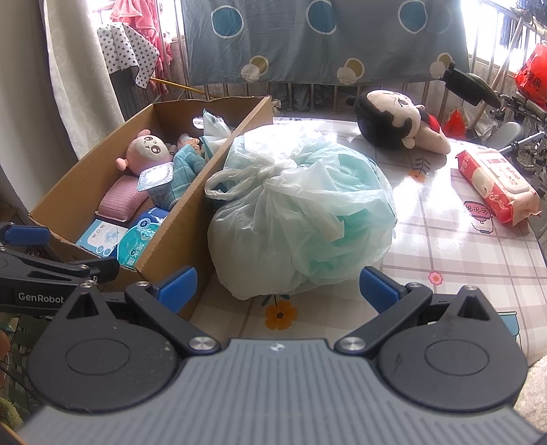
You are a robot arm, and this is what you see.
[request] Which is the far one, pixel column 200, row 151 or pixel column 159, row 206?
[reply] pixel column 200, row 151
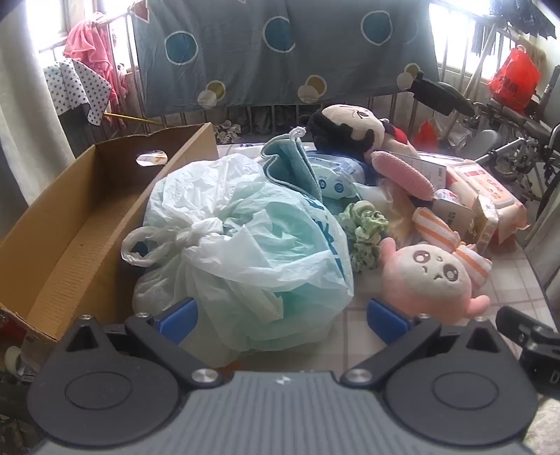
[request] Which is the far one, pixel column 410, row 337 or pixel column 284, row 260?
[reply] pixel column 284, row 260
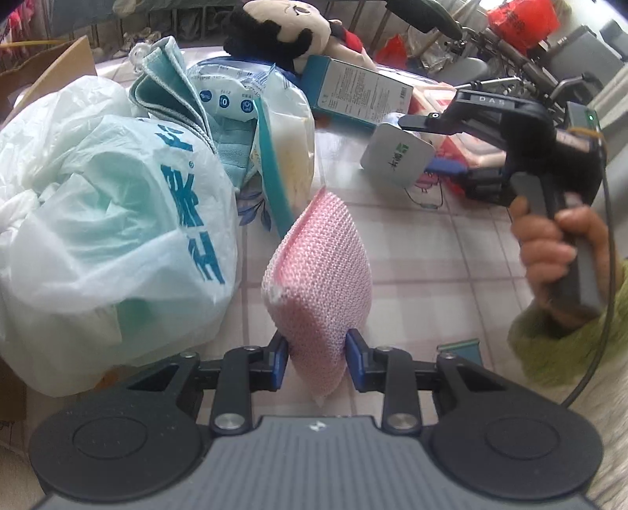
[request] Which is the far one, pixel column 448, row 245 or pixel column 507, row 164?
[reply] pixel column 448, row 245
